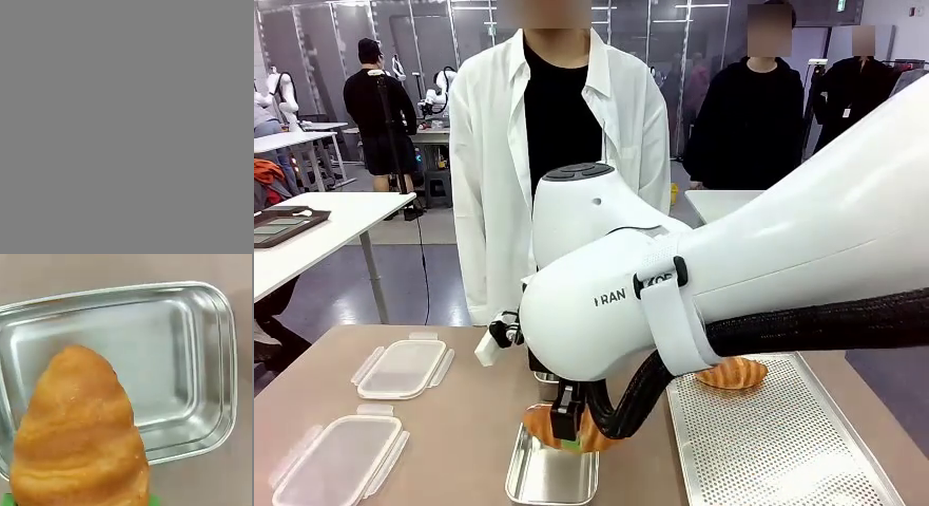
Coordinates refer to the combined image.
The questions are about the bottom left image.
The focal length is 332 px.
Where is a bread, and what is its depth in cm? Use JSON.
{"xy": [80, 458], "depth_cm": 11.2}
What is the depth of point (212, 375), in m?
0.249
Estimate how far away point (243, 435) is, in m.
0.307
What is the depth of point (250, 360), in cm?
28.0
